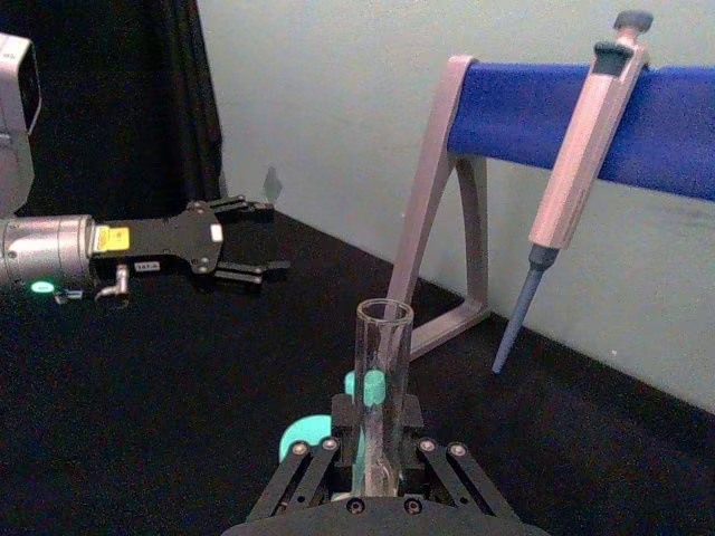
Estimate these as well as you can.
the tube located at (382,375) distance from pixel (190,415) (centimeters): 28.5
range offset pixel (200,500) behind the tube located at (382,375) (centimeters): 15.9
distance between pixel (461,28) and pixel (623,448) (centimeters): 41.7
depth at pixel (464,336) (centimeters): 47.4
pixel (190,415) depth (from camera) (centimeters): 36.3
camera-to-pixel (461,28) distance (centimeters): 45.2
